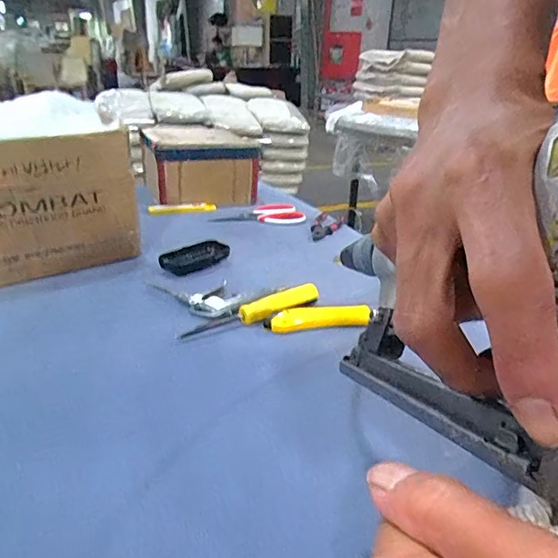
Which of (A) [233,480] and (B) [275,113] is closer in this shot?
(A) [233,480]

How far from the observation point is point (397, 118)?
2262 mm

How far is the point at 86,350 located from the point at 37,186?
24.4cm

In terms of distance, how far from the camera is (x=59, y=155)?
0.630m

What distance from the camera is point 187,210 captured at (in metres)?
0.991

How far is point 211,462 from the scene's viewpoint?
403mm

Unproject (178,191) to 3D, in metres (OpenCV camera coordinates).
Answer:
(-0.203, -0.176, 0.975)

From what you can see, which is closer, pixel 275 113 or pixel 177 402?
pixel 177 402

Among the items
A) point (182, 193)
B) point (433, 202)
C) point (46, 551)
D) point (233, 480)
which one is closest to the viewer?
point (433, 202)

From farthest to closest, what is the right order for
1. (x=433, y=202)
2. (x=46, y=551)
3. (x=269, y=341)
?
(x=269, y=341), (x=46, y=551), (x=433, y=202)

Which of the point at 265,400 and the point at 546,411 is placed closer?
the point at 546,411

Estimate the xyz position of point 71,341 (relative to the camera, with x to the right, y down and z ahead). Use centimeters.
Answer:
(-23.5, 7.0, 54.8)

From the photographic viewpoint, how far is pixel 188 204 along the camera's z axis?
99.0 centimetres

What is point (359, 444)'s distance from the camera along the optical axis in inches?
16.07

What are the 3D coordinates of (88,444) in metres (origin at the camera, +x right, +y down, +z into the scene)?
(-0.163, 0.142, 0.416)

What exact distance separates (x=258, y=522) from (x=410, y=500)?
0.240 m

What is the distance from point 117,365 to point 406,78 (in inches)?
96.46

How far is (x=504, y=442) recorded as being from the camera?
0.158 meters

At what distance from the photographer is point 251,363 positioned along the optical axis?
53.2 cm

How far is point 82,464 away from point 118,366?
131 millimetres

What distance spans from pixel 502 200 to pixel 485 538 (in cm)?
9.3

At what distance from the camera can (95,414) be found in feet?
1.480

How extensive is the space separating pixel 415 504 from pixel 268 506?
24.8cm
